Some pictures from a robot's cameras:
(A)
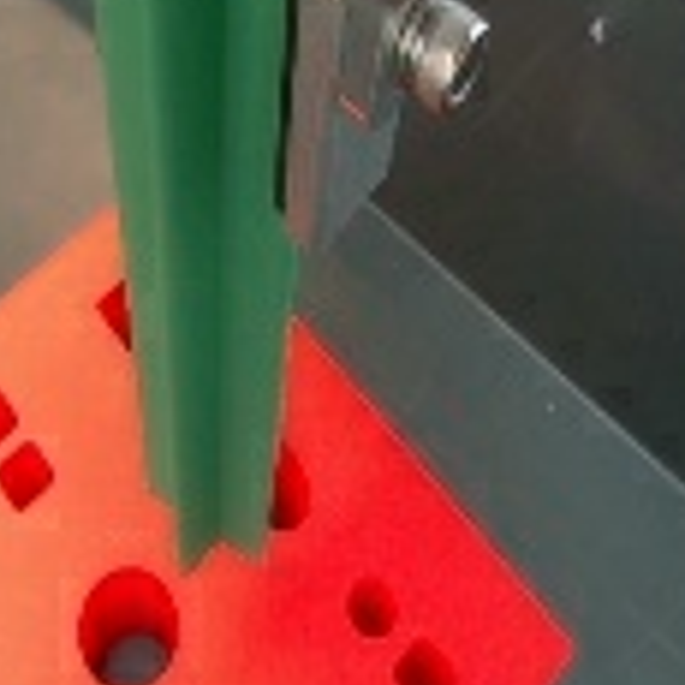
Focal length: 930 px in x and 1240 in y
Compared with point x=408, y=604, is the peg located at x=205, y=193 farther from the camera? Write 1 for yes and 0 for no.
0
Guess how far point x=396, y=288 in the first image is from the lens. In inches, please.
That's 18.6 inches.
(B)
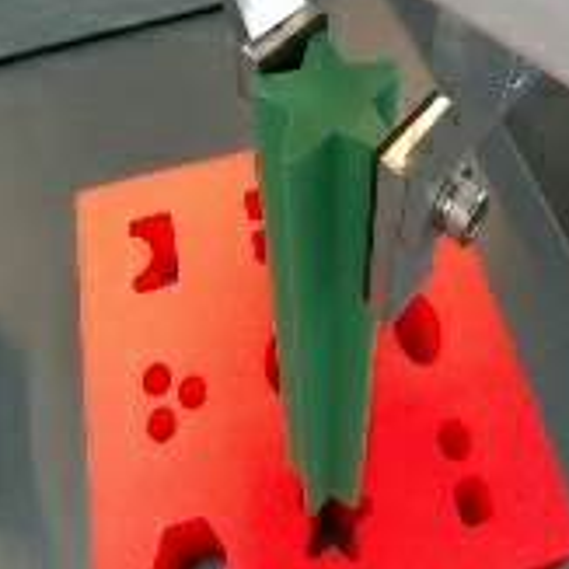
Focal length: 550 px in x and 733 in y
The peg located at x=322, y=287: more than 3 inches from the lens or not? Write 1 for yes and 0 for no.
1
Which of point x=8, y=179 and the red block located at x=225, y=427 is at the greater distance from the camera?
Probably point x=8, y=179.
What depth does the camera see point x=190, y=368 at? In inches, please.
Looks like 11.6 inches.
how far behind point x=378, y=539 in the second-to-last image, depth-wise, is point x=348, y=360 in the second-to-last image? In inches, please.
Point x=348, y=360 in the second-to-last image is 3.6 inches farther back.
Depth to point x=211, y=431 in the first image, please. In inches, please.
Around 7.5 inches.
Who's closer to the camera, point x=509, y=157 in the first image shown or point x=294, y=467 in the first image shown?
The closer one is point x=294, y=467 in the first image shown.
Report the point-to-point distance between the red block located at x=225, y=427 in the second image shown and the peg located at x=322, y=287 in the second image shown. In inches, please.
They're about 5.9 inches apart.
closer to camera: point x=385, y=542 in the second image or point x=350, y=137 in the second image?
Looks like point x=350, y=137 in the second image.
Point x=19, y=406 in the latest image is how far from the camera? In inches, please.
Depth: 13.4 inches.
